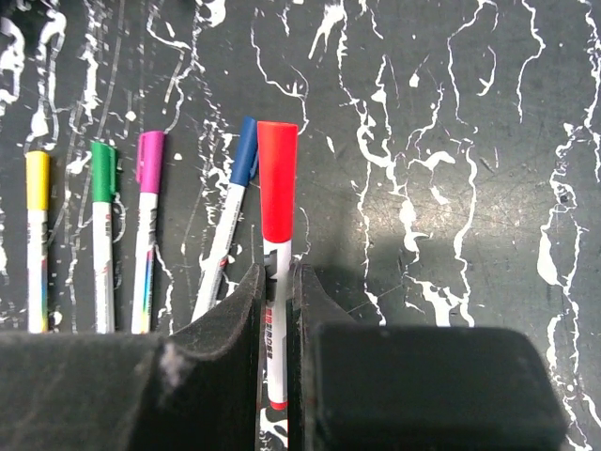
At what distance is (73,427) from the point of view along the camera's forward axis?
2.9cm

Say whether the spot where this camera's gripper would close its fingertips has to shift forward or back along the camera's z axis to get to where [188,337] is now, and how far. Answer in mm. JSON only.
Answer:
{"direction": "back", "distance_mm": 74}

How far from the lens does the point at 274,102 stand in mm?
230

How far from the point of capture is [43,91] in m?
0.273

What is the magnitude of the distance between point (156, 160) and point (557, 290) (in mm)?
244

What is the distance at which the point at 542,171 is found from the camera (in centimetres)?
19.3

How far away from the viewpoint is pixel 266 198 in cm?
12.3

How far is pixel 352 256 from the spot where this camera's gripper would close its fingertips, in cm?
7.6

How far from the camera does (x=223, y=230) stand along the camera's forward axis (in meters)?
0.224

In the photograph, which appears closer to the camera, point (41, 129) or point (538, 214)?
point (538, 214)

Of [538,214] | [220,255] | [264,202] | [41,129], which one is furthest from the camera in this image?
[41,129]

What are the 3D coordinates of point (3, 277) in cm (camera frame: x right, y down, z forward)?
(-22.5, 3.7, 27.6)

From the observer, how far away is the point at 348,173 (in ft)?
0.713

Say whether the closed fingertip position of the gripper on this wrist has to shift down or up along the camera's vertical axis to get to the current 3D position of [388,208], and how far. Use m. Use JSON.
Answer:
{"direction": "up", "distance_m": 0.029}

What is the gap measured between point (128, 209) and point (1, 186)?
4.56 inches

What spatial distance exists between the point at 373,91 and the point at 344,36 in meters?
0.040

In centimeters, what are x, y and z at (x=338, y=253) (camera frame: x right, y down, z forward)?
(2.2, 1.4, 21.7)

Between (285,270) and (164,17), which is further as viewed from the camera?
(164,17)

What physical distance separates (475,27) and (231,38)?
147 millimetres

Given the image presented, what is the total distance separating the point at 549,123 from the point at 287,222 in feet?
0.526

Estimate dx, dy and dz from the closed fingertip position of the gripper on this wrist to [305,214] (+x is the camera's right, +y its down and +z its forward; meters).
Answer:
(0.011, -0.025, 0.073)

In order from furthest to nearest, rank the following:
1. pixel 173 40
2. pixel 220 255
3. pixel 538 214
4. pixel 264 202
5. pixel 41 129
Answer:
pixel 41 129 → pixel 173 40 → pixel 220 255 → pixel 538 214 → pixel 264 202

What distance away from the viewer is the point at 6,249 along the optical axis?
0.276 meters

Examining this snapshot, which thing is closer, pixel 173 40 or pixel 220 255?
pixel 220 255

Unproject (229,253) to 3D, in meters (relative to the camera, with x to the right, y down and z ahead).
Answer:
(-0.045, 0.015, 0.233)

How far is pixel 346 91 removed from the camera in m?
0.219

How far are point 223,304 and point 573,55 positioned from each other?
8.60 inches
